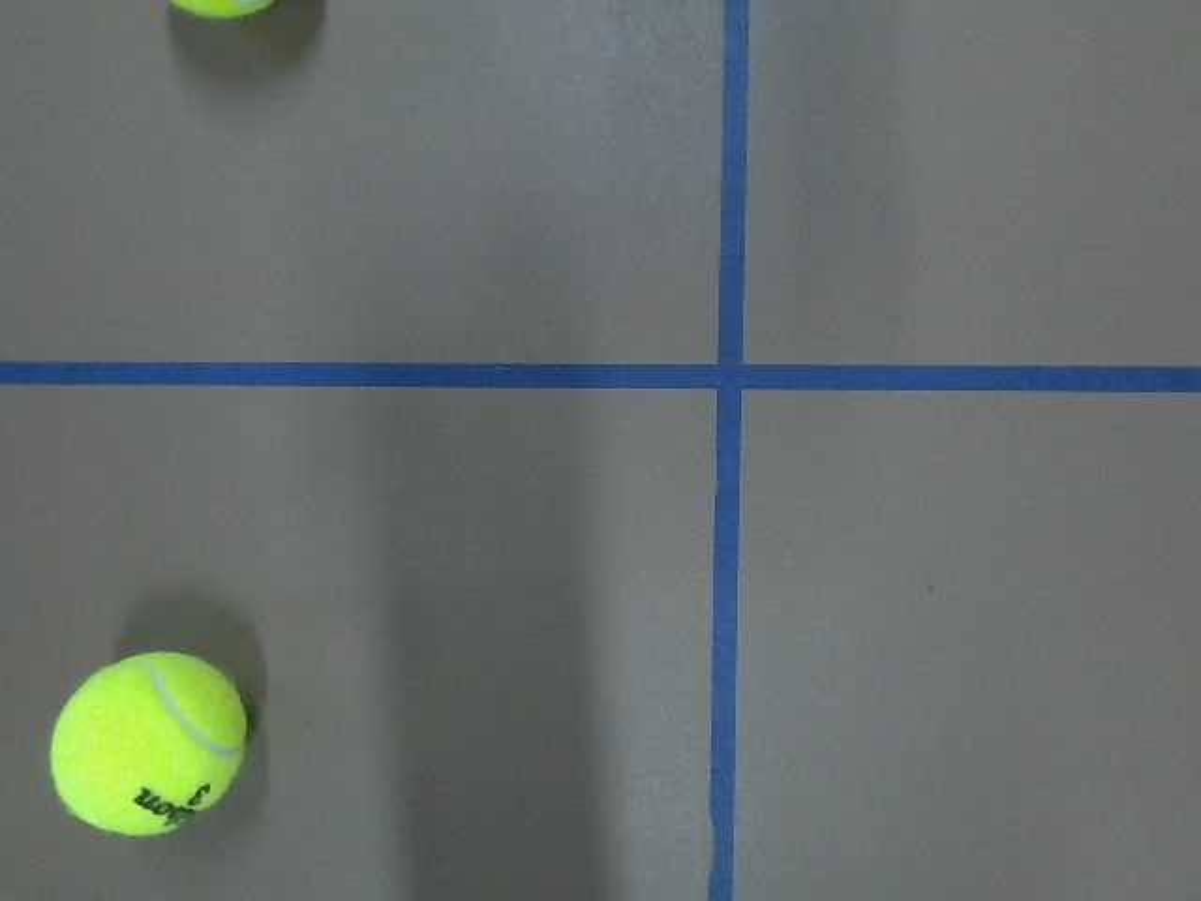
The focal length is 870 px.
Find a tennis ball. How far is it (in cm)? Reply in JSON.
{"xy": [147, 740], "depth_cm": 31.6}
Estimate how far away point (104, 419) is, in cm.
37.6
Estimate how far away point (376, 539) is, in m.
0.368
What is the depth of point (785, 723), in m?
0.356
